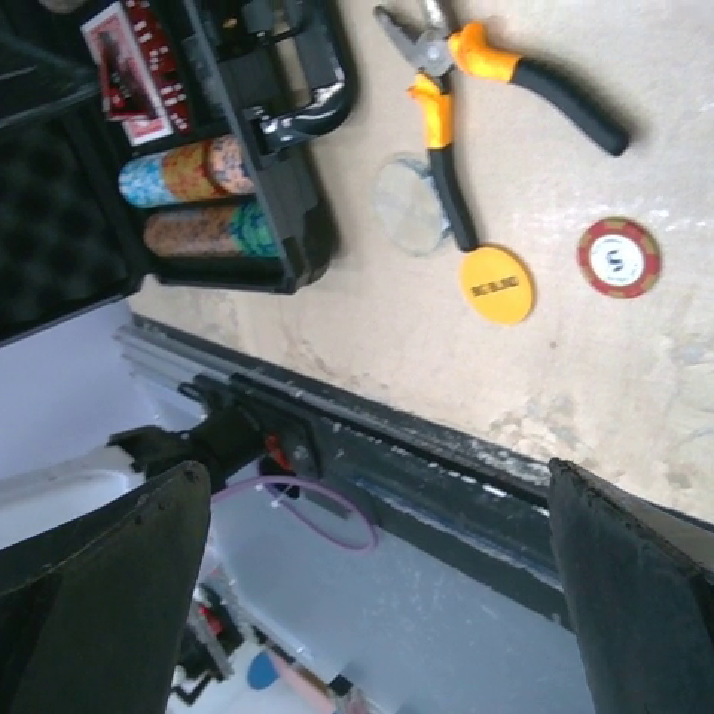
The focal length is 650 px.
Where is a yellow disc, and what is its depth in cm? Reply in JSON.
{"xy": [496, 283], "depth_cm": 36.4}
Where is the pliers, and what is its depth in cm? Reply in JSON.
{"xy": [439, 48], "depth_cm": 30.1}
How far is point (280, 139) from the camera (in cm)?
37.3
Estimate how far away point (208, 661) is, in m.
1.726
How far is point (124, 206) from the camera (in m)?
0.534
